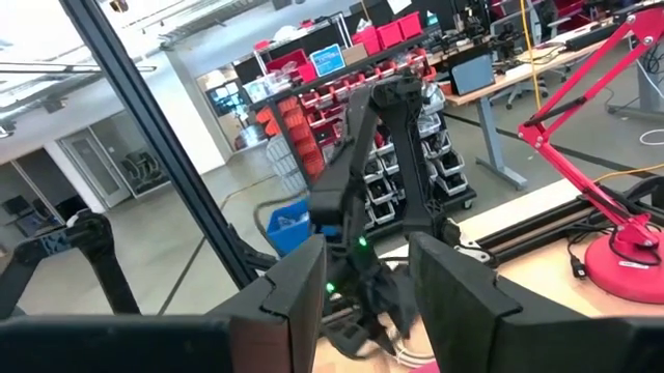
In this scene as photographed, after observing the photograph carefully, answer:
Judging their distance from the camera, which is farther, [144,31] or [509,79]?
[144,31]

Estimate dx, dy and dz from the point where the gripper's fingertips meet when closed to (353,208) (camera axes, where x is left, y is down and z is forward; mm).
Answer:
(-16, 9, 331)

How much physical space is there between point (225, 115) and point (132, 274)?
2.85m

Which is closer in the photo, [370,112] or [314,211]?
[314,211]

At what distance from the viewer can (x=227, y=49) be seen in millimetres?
5070

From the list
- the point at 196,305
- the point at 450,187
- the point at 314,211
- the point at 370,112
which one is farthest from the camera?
the point at 196,305

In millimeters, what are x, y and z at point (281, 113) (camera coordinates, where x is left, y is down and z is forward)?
(400, -579, 2584)

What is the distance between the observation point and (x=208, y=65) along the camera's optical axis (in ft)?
16.84

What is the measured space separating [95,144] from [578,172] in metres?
6.23

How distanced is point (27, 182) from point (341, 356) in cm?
637.5

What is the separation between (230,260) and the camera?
0.59 metres

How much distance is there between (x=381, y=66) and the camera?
2110 mm

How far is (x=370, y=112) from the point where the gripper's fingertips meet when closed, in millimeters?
426

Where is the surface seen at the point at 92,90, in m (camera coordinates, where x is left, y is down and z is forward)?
(3.538, -1.435, 4.850)

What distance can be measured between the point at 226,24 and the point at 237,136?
1.71 metres

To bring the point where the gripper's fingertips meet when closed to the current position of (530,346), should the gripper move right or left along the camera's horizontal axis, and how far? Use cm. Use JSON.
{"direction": "right", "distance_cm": 1.9}

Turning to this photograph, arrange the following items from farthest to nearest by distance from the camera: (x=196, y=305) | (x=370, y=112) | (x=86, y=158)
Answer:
(x=86, y=158)
(x=196, y=305)
(x=370, y=112)

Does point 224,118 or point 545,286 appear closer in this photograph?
point 545,286

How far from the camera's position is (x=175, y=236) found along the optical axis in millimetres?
4214

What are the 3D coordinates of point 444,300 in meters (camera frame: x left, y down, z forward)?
(-0.026, 0.026, 0.078)

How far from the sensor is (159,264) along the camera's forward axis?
361.5cm

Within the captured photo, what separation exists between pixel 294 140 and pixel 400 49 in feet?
3.52

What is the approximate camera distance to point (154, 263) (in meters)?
3.71

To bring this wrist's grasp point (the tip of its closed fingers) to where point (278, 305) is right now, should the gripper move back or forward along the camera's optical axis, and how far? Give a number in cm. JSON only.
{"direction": "back", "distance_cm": 4.9}

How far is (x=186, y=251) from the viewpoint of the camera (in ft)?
12.05

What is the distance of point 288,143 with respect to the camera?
264.8 centimetres

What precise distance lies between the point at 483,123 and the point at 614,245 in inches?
82.97
